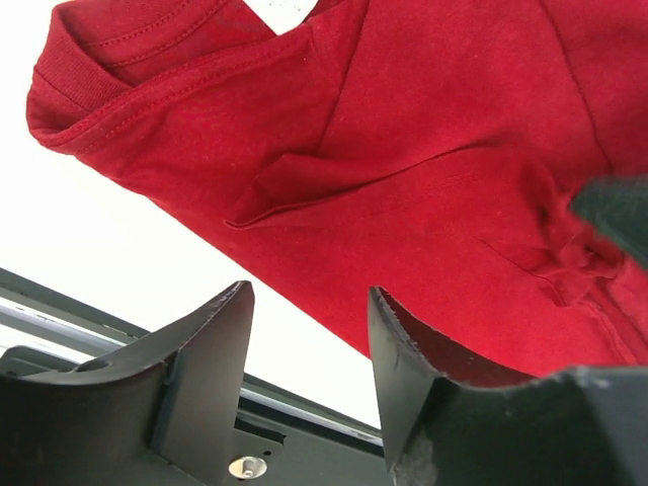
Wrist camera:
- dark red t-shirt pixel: (425,152)
